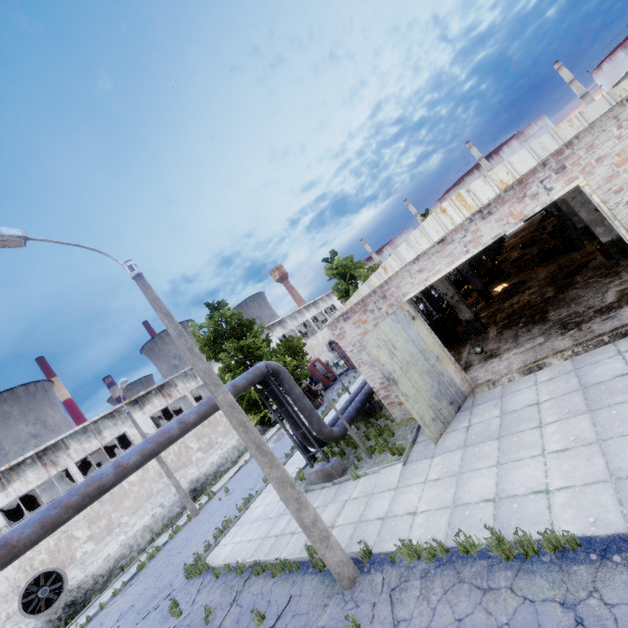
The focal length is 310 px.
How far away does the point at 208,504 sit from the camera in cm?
2197

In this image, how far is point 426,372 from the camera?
33.9ft

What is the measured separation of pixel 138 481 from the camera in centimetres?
2403

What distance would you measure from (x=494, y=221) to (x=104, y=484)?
12.4 m

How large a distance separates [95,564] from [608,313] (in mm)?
30237

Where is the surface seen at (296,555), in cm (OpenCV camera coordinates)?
(-49, 693, 899)

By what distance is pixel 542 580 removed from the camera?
458 cm

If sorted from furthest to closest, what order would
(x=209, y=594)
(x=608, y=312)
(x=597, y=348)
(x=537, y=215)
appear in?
(x=537, y=215) > (x=209, y=594) > (x=608, y=312) > (x=597, y=348)

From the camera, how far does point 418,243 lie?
10.2m

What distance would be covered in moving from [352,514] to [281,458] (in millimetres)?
11594

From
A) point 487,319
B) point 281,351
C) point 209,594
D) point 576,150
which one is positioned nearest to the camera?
point 576,150

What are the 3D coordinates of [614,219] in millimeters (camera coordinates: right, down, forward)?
(7479, -2355, 7809)

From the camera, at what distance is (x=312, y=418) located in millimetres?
12727

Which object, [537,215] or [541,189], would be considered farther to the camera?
[537,215]

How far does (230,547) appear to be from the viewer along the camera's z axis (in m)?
13.0

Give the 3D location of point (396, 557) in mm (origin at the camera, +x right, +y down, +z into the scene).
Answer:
(1764, 5187, 6680)

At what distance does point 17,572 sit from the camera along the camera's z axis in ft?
59.7

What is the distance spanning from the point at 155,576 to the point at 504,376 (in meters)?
19.1

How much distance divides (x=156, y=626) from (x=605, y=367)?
16408 mm

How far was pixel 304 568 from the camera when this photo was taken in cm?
849

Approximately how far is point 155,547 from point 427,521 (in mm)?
20261

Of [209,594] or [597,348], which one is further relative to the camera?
[209,594]

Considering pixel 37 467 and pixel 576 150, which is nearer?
pixel 576 150
